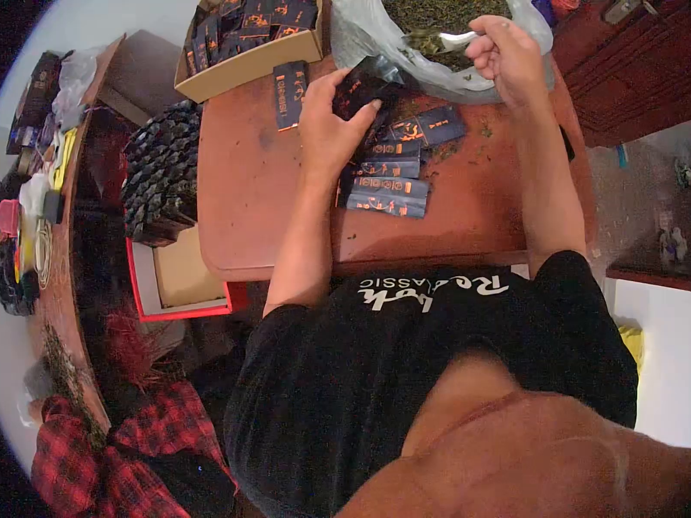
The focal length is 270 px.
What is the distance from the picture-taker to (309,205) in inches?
12.84

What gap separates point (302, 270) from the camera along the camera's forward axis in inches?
13.78

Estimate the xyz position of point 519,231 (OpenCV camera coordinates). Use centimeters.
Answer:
(27.8, -4.5, 35.9)

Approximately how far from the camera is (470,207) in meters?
0.369

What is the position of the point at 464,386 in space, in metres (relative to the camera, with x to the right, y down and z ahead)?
(0.083, 0.093, 0.162)

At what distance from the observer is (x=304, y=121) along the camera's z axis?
0.948ft

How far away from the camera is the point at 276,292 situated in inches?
14.42

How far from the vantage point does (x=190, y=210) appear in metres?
0.516

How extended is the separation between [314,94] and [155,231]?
0.531 meters

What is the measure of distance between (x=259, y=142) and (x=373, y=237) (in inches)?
9.69

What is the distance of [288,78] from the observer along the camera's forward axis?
1.223 ft

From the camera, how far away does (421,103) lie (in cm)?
36.1

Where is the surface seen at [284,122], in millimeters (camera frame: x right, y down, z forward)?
(-105, -225, 392)

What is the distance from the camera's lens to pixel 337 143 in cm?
29.3
